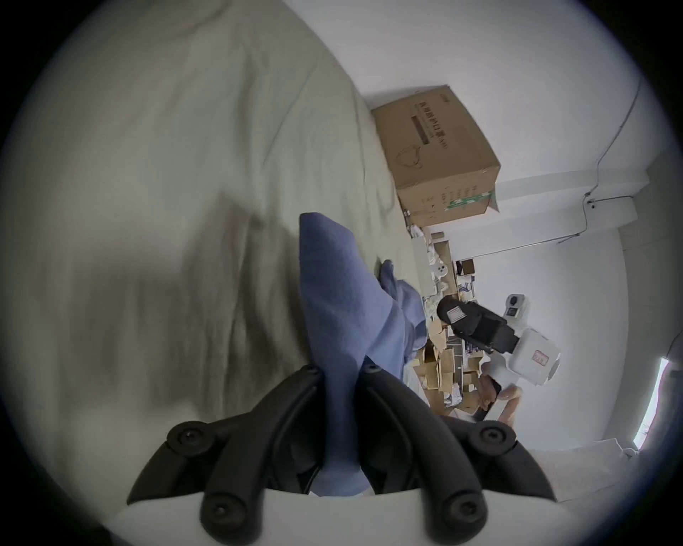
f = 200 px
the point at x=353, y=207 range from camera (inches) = 11.6
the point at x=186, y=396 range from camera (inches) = 2.6
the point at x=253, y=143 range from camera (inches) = 5.2
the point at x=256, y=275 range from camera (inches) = 4.9
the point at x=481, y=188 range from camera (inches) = 30.4
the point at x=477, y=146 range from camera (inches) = 25.1
